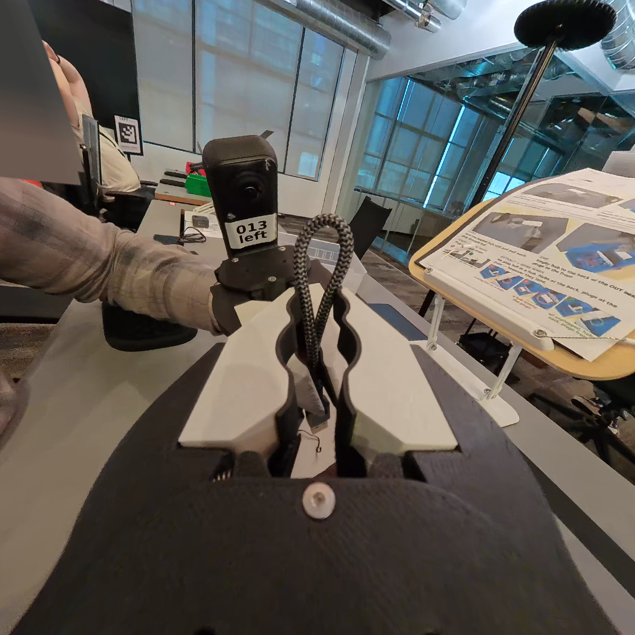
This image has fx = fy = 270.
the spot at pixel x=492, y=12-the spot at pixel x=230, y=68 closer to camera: The spot at pixel x=492, y=12
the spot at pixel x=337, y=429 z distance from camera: 34 centimetres
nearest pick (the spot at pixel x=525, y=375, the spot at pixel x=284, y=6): The spot at pixel x=525, y=375
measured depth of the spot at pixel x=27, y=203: 28 centimetres
